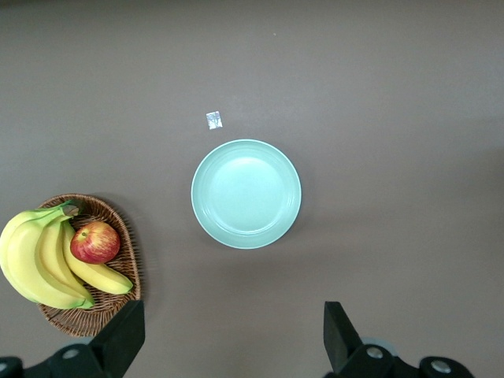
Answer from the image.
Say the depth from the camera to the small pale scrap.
560 mm
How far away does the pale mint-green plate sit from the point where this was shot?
566 mm
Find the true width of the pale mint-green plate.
197 mm
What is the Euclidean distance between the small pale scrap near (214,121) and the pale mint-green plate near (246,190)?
140 mm
